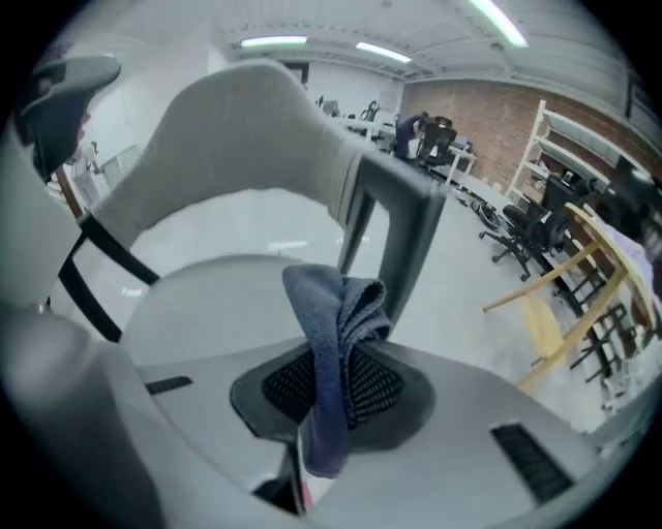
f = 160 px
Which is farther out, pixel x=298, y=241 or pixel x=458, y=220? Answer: pixel x=458, y=220
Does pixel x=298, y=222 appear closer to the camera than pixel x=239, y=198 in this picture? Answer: yes
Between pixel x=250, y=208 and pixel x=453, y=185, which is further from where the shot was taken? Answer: pixel x=453, y=185
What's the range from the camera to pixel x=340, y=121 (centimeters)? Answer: approximately 166 centimeters
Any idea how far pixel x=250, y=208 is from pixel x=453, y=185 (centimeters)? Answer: approximately 410 centimeters
